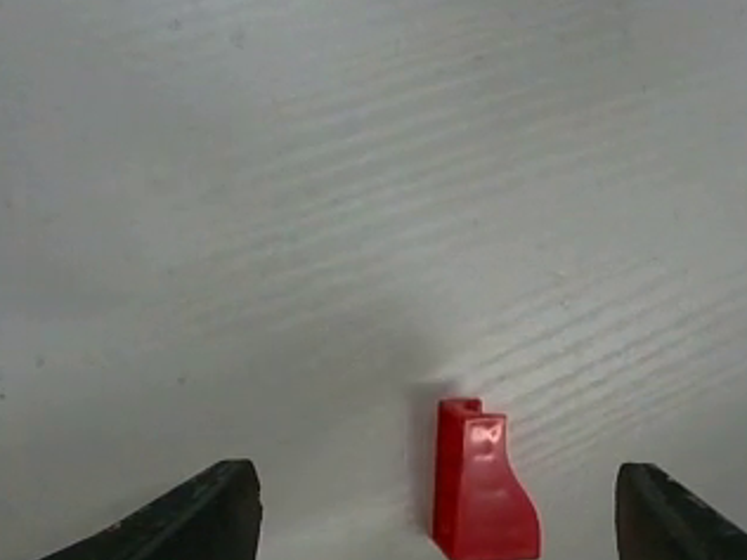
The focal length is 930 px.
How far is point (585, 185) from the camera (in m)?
0.198
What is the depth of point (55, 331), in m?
0.169
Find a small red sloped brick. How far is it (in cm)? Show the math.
Pixel: (485, 487)
Opposite edges: (433, 482), (521, 482)
Span in pixels = 521 - 433 = 88 px
Physical span ≈ 1.9 cm
Depth = focal length * physical span / span in pixels = 930 * 1.9 / 88 = 20.1 cm
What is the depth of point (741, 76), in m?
0.205
